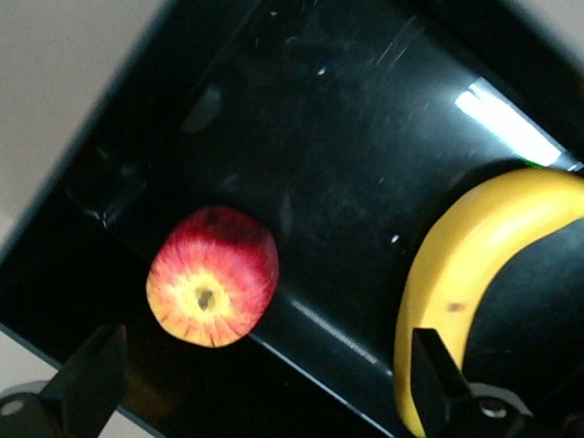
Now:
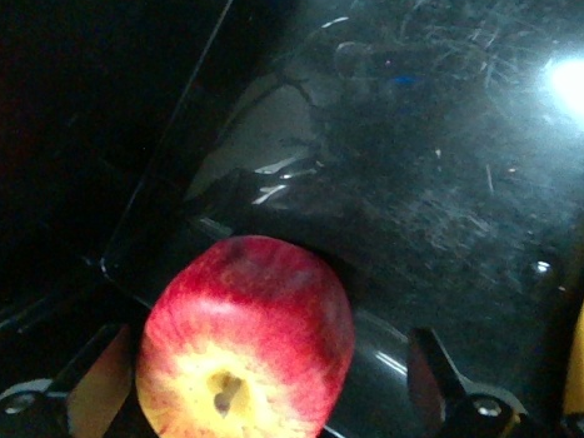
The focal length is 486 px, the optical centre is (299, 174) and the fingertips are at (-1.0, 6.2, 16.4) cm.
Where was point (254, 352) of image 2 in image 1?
[226, 272]
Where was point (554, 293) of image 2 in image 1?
[398, 254]
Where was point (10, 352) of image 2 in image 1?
[49, 271]
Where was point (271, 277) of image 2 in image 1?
[236, 231]
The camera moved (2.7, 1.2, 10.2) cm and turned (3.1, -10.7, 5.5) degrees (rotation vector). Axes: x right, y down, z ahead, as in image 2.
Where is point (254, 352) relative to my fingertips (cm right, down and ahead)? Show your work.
In image 1: (226, 272)
Lens distortion: small
Without the rotation = (226, 272) rotated by (-3.1, 10.7, -5.5) degrees = (328, 301)
Shift in x = 328 - 254 = 74 px
Pixels from centre = 328 - 299 = 29 px
Depth = (focal length · move right - pixels from centre · move ahead) / shift = (486 · 2.7 - 29 · 10.2) / 74 = (1312.2 - 295.8) / 74 = 1016.4 / 74 = 13.7 cm
Right of the camera = (x - centre x) · depth / focal length = (254 - 299) · 13.7 / 486 = -1.3 cm
Down from the camera = (y - centre y) · depth / focal length = (352 - 174) · 13.7 / 486 = 5.0 cm
From the fingertips = (right, down, depth) - fingertips = (-1.3, 5.0, 13.7) - (-1.0, 6.2, 16.4) = (-0.3, -1.2, -2.7) cm
Between the fingers? maybe
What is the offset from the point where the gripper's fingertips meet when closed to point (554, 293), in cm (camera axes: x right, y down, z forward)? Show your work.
In image 1: (398, 254)
Lens distortion: small
Without the rotation = (398, 254) rotated by (-3.1, 10.7, -5.5) degrees = (508, 272)
Shift in x = 508 - 554 = -46 px
Pixels from centre = 508 - 299 = 209 px
Depth = (focal length · move right - pixels from centre · move ahead) / shift = (486 · 2.7 - 209 · 10.2) / (-46) = (1312.2 - 2131.8) / (-46) = -819.6 / (-46) = 17.8 cm
Right of the camera = (x - centre x) · depth / focal length = (554 - 299) · 17.8 / 486 = 9.3 cm
Down from the camera = (y - centre y) · depth / focal length = (293 - 174) · 17.8 / 486 = 4.4 cm
From the fingertips = (right, down, depth) - fingertips = (9.3, 4.4, 17.8) - (-1.0, 6.2, 16.4) = (10.3, -1.8, 1.4) cm
Between the fingers? no
